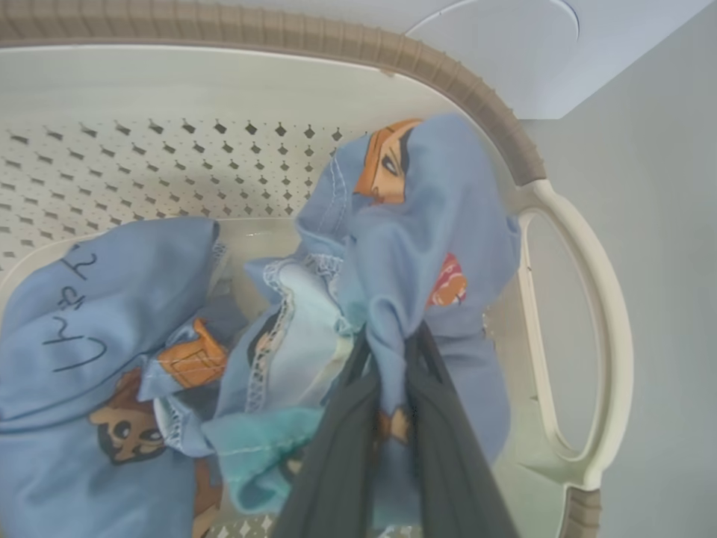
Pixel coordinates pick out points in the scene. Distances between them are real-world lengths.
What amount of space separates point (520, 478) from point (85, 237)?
0.259 meters

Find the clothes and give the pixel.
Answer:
[406, 260]

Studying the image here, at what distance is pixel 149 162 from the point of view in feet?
0.600

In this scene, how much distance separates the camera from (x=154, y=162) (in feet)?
0.604

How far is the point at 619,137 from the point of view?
0.970 feet

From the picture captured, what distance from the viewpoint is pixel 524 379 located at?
0.142 m

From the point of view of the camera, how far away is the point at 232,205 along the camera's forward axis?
0.219 metres

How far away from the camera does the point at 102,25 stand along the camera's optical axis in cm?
12.7

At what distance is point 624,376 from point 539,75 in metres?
0.196

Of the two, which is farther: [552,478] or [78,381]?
[78,381]

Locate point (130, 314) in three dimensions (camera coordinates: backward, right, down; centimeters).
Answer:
(-16.0, -9.2, 1.9)

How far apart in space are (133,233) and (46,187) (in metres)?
0.056

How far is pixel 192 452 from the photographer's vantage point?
0.169 metres

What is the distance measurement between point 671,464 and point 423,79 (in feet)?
1.145

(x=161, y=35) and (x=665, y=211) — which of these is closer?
(x=161, y=35)

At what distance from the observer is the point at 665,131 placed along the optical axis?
30.3 centimetres

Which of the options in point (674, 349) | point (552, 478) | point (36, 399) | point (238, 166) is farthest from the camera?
point (674, 349)

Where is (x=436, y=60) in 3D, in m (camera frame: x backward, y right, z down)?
(-0.130, 0.028, -0.074)
